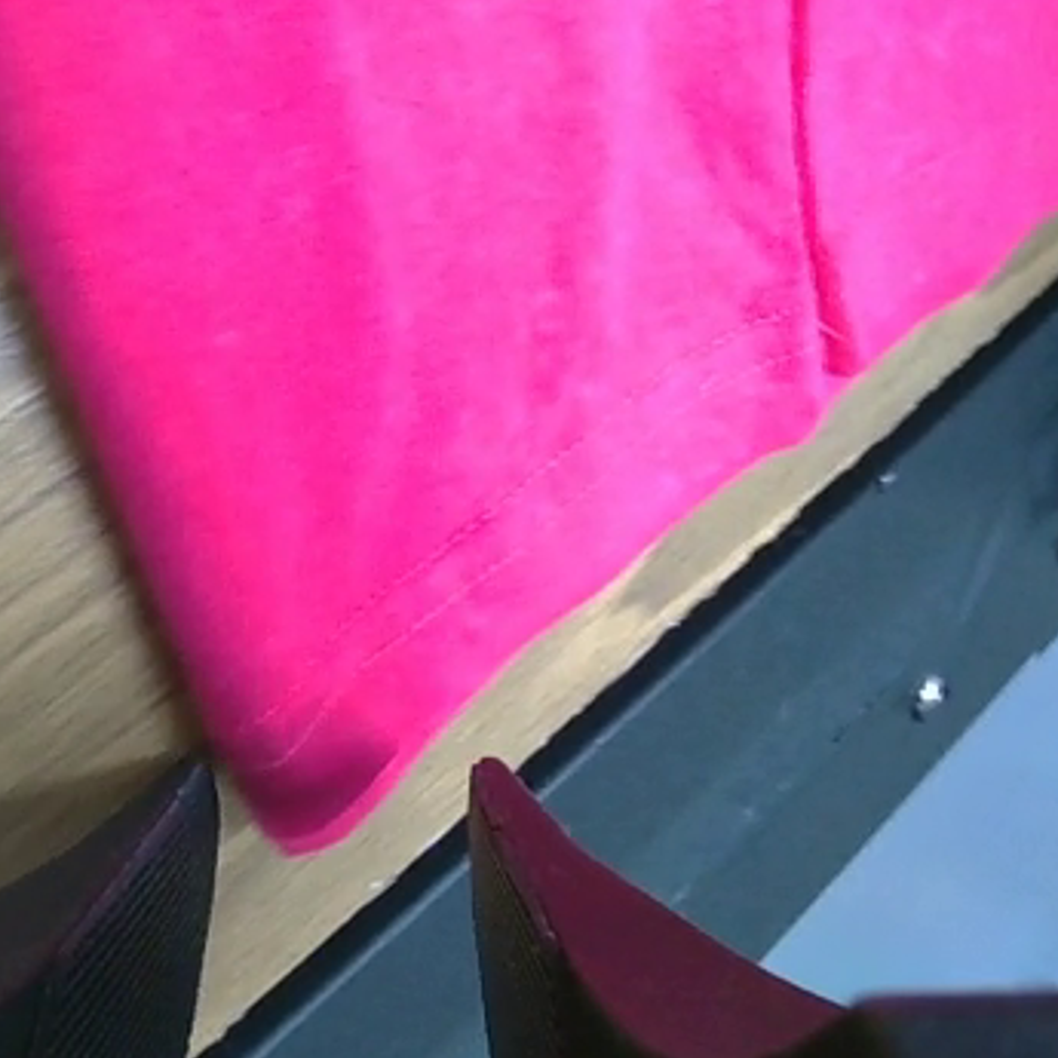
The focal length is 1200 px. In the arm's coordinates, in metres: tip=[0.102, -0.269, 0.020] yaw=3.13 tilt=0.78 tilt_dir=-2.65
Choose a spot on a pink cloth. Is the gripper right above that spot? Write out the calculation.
Pink cloth: pixel (458, 216)
Spot straight below the gripper: (311, 768)
Gap right in the picture ≈ 0.024 m
Gap up in the picture ≈ 0.063 m
Picture right, in the arm's axes = (cos(yaw), sin(yaw)) = (cos(3.13), sin(3.13)) = (-1.000, 0.012)
Picture up, in the arm's axes = (-sin(yaw), cos(yaw)) = (-0.012, -1.000)
Move = gap right × picture right + gap up × picture up = 0.024 × (-1.000, 0.012) + 0.063 × (-0.012, -1.000) = (-0.025, -0.063) m
Target = tip + move = (0.102, -0.269) + (-0.025, -0.063) = (0.077, -0.332) m
Length of the move = √((-0.025)² + (-0.063)²) = 0.068 m
Lined up (within 0.02 m)? 0.068 ≥ 0.02, so no
